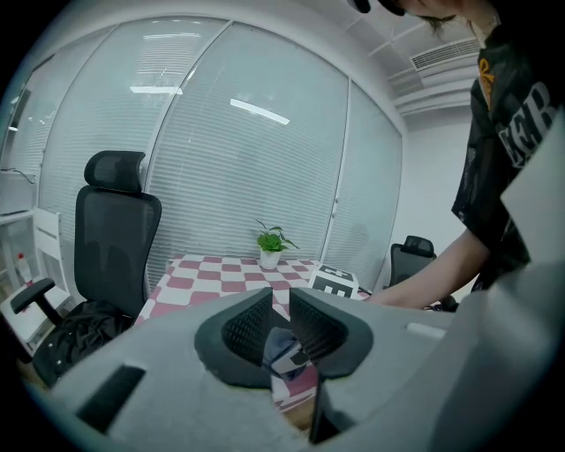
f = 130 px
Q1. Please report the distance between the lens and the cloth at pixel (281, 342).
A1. Somewhere near 17.4 cm.

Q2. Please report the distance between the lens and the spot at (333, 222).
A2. Somewhere near 91.2 cm.

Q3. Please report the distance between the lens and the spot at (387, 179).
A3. Somewhere near 116.1 cm.

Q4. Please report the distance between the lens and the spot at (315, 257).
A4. Somewhere near 92.0 cm.

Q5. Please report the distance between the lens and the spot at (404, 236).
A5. Somewhere near 125.1 cm.

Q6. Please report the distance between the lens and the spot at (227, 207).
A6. Somewhere near 63.8 cm.

